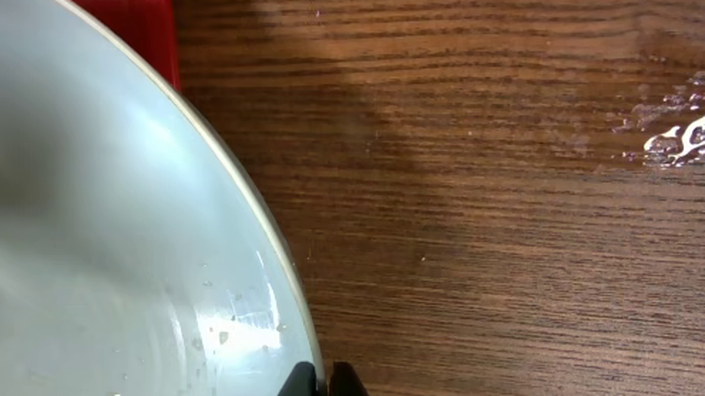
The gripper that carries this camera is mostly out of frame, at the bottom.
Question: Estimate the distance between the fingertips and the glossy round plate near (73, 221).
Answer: approximately 2.8 inches

